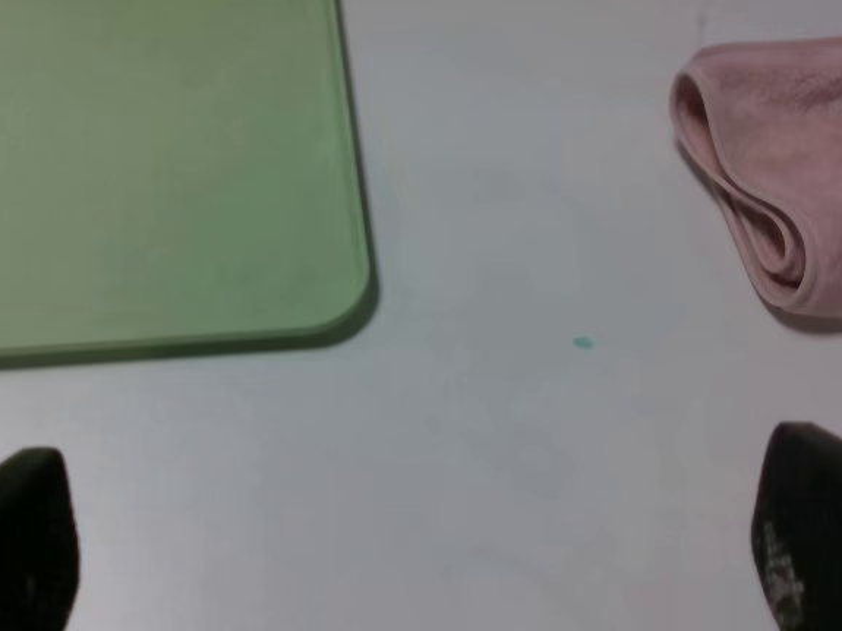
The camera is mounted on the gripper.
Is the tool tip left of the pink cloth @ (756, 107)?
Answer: yes
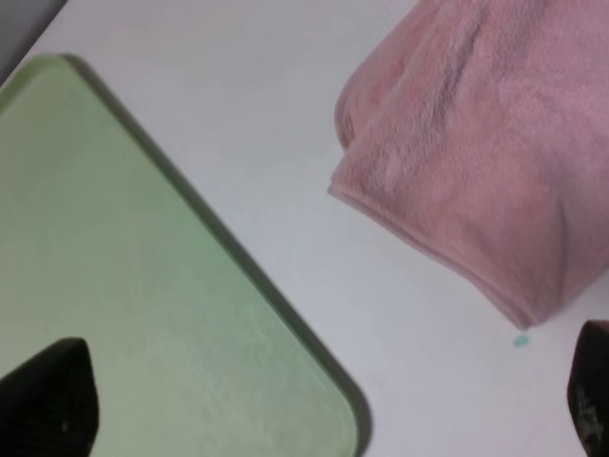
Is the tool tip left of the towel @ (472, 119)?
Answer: yes
